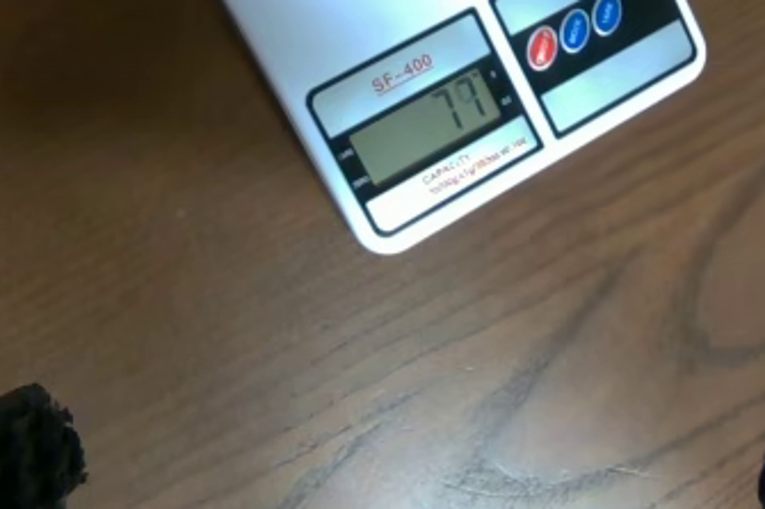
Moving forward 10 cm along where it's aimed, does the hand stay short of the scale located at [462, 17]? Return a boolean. True
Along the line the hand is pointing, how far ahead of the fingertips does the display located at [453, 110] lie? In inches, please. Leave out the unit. 6.6
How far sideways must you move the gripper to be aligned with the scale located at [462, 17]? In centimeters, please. right by 1.2
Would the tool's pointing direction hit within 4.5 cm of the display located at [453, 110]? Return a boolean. True
